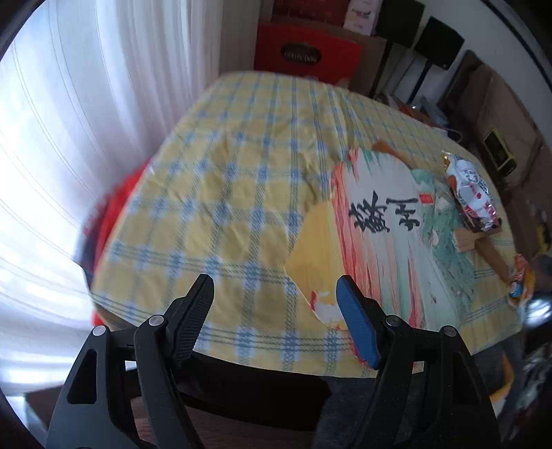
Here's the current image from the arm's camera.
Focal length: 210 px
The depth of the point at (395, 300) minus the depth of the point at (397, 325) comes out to 0.063 m.
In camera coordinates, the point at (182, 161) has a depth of 0.189 m.
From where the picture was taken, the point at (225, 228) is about 0.159 m away.
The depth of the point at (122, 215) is 0.155 m.
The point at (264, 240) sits 0.157 m from the camera.
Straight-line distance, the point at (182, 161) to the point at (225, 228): 0.089 m.
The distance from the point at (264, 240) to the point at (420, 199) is 0.146 m.
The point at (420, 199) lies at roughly 0.162 m from the camera.
